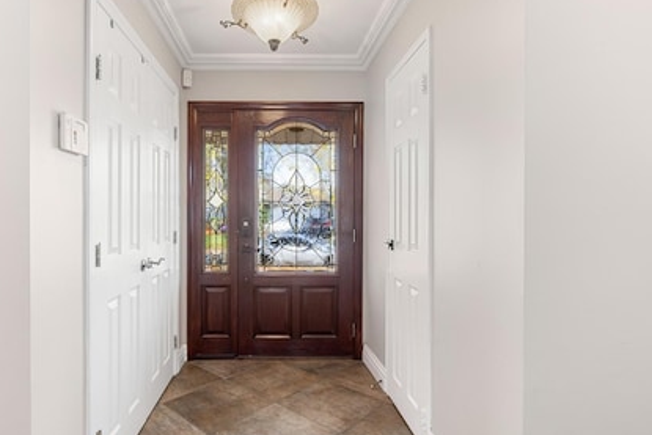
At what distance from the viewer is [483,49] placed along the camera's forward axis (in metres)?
1.52

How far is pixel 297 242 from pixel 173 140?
127 cm

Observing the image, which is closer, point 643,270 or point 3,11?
point 3,11

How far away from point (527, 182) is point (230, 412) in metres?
2.06

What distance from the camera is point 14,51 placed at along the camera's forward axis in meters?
1.06

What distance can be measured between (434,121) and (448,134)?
17cm

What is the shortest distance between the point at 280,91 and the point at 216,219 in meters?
1.16

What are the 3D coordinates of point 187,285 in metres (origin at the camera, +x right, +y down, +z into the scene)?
(-1.14, 0.55, 3.09)

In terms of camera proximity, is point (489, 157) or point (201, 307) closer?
point (489, 157)

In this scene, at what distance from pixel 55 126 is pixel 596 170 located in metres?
1.74

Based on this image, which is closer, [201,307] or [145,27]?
[145,27]

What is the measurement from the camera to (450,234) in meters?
1.81

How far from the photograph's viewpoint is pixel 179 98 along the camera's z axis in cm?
298

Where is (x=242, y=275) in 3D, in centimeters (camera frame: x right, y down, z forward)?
(-70, 48, 318)

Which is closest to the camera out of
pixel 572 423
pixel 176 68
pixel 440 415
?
pixel 572 423

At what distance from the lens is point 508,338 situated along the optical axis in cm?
138

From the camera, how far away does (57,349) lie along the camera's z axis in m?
1.25

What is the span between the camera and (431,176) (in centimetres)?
200

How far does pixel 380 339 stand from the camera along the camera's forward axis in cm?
292

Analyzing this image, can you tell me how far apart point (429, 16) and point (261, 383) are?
250 centimetres

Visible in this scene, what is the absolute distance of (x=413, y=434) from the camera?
87.8 inches

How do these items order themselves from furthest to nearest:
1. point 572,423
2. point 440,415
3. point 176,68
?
point 176,68 → point 440,415 → point 572,423

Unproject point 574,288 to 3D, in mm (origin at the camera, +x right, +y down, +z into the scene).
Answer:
(751, 217, 1321)
